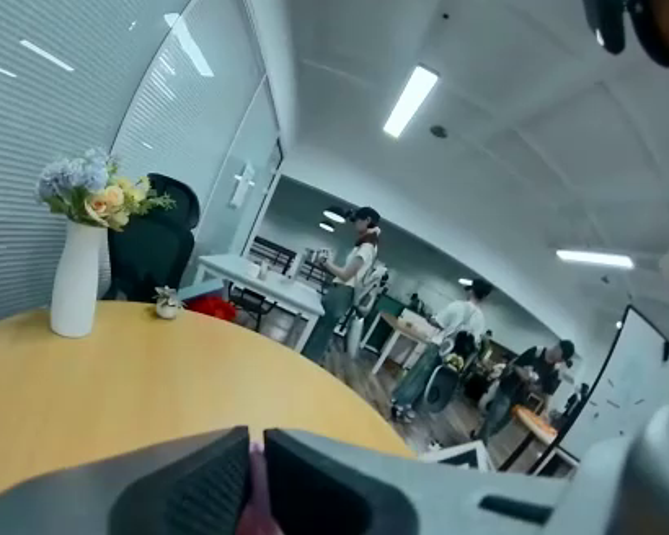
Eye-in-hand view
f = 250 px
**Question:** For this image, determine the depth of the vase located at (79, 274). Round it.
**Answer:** 1 ft

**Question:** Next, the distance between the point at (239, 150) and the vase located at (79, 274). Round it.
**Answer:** 7 ft

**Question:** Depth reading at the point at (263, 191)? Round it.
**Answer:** 11 ft

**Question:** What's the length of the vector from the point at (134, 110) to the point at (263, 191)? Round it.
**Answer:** 9 ft

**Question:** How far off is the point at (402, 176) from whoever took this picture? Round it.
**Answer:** 13 ft

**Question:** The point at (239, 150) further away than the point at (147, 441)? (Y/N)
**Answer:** Y

